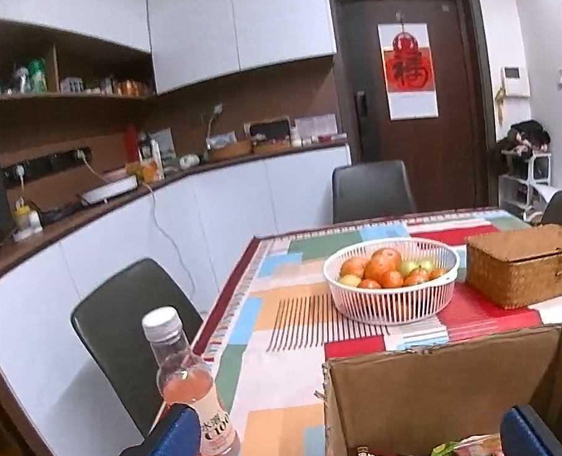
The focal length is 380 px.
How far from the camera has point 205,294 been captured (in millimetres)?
2040

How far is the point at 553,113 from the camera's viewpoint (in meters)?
1.76

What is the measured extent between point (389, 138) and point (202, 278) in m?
1.48

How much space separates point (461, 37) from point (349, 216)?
160.3 cm

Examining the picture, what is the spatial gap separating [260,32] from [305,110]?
57.8 cm

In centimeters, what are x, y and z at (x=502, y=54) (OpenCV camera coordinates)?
(135.2, -122.8, 198.8)

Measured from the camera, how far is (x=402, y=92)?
2318 millimetres

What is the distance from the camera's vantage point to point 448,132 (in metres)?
2.35

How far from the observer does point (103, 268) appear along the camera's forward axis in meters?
1.19

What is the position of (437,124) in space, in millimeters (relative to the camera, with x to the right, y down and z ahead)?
(1014, -739, 2347)

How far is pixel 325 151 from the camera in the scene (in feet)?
6.63

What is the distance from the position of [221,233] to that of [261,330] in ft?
5.10

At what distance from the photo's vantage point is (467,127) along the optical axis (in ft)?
7.61

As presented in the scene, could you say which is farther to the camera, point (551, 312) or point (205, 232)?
point (205, 232)

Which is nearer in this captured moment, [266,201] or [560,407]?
[560,407]

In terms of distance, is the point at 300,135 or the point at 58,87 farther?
the point at 300,135

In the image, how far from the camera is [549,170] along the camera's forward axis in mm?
1881

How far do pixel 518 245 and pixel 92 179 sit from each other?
188.9 centimetres

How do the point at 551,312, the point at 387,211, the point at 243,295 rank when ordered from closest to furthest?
the point at 551,312, the point at 243,295, the point at 387,211

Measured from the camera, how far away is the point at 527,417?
3.20 inches

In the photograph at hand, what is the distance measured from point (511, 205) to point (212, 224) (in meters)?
1.86

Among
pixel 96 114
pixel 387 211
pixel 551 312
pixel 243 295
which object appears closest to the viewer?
pixel 551 312

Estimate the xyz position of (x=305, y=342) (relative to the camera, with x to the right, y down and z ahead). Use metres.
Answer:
(0.038, 0.191, 0.608)
